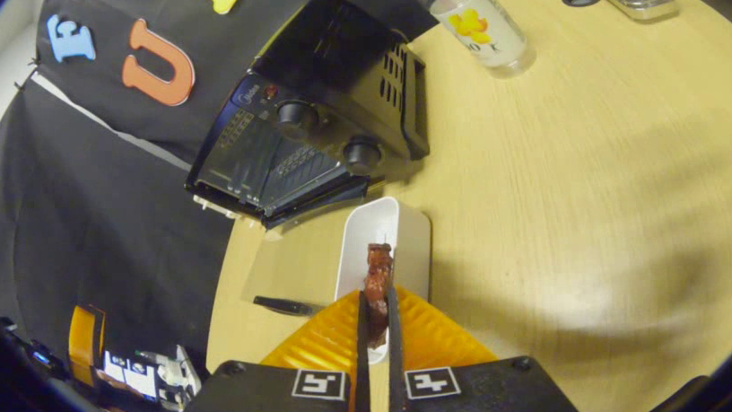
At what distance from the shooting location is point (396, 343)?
96 mm

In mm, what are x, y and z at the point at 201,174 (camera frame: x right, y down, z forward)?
(-274, -53, 426)

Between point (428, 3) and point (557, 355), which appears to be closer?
point (557, 355)

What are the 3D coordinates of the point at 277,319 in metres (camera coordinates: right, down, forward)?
(-0.143, 0.212, 0.428)

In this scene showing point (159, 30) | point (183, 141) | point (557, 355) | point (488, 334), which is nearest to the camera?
point (557, 355)

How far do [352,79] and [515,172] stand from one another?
17.6 cm

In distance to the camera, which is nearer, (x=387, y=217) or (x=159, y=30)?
(x=387, y=217)

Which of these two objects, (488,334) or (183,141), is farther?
(183,141)

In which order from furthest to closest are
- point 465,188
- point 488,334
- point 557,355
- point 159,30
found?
point 159,30 → point 465,188 → point 488,334 → point 557,355

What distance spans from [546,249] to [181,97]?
982 mm

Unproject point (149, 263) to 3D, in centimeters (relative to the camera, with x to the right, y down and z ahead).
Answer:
(-98.0, 32.6, 102.7)

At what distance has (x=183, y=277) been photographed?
3.702 feet

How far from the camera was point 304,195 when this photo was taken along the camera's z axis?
0.39 meters

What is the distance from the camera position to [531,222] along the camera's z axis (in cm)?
18.5

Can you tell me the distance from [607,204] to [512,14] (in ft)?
1.07

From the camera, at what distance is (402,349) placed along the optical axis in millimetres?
92

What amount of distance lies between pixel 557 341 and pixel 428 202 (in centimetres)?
18.6

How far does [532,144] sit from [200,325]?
141.9 centimetres

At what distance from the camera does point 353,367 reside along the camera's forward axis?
8.1 centimetres

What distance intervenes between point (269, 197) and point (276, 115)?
0.28 meters

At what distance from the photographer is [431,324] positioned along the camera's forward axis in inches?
4.26

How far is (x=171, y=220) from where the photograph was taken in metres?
0.91

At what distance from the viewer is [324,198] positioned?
385 millimetres
